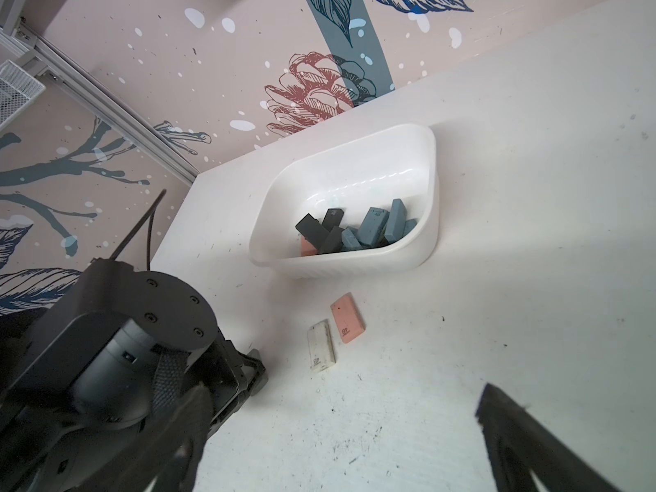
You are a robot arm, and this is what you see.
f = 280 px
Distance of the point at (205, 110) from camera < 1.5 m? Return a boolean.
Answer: true
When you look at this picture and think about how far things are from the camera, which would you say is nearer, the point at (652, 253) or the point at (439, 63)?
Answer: point at (652, 253)
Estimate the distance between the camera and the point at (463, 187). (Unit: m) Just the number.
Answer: 0.308
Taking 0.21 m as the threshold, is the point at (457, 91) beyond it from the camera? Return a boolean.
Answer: true
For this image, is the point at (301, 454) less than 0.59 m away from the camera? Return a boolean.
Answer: true
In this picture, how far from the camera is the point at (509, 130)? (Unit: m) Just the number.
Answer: 0.308
